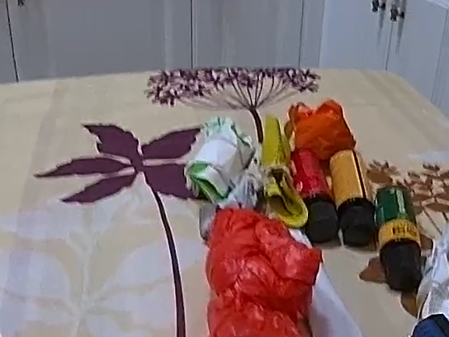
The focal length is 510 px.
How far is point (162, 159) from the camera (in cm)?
36.3
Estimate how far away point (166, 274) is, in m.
0.264
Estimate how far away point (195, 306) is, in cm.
24.4
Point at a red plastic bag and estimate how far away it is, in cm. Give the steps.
Location: (260, 271)
Opposite edges: (208, 308), (304, 316)
Size in the image = √((304 - 208)² + (316 - 308)²) = 96 px
Real size ≈ 4.2 cm
Distance from the camera = focal length × real size / size in the image = 510 × 4.2 / 96 = 22.3 cm
